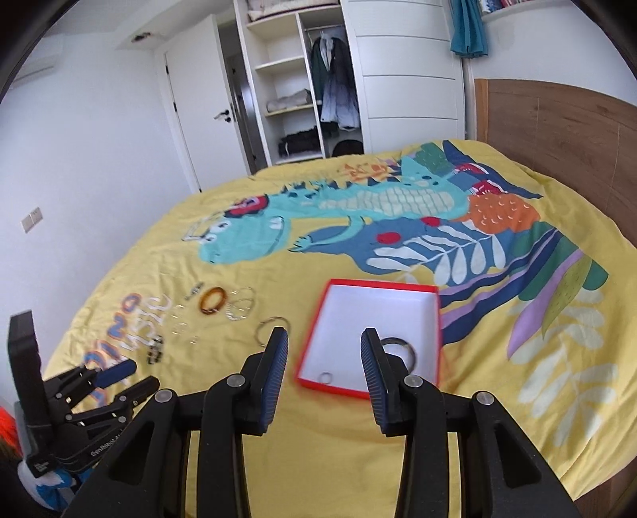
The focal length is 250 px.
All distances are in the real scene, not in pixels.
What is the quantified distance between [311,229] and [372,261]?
0.234 metres

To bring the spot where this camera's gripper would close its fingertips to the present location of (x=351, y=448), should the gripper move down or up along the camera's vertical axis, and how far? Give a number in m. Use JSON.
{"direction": "down", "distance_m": 0.189}

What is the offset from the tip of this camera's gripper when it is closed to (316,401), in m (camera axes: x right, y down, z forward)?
(-0.012, 0.151, 0.193)

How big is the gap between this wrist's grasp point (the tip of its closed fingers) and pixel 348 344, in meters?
0.282

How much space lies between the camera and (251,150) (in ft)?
6.144

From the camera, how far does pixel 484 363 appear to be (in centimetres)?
29.1

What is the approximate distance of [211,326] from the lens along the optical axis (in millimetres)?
474

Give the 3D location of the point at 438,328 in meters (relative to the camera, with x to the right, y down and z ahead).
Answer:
(0.180, 0.088, 0.351)

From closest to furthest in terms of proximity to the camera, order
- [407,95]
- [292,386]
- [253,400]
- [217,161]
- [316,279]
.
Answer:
[253,400] < [292,386] < [316,279] < [407,95] < [217,161]

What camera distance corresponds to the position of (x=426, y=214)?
65.2cm

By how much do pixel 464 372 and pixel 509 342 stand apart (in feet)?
0.327

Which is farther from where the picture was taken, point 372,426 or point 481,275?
point 481,275

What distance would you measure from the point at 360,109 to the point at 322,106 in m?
0.270

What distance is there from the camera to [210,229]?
83.6 centimetres

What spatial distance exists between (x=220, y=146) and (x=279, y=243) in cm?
170.6

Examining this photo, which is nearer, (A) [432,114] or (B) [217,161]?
(A) [432,114]

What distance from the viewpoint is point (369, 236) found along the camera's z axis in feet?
2.025

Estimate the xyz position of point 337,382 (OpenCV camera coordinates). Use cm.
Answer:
(1.9, 16.7, 34.6)

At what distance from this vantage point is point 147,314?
0.517m

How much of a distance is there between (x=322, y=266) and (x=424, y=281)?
22.6 cm

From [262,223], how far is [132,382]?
61.0cm

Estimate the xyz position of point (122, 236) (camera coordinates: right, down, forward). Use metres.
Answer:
(-1.590, -0.283, 1.433)

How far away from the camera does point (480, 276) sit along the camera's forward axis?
0.429 metres

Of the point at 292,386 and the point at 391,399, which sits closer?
the point at 391,399

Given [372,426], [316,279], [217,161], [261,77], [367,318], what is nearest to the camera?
[372,426]

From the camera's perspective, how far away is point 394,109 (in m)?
1.272

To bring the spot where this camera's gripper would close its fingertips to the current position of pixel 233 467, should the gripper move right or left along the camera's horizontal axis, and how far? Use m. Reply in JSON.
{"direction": "left", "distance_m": 0.023}
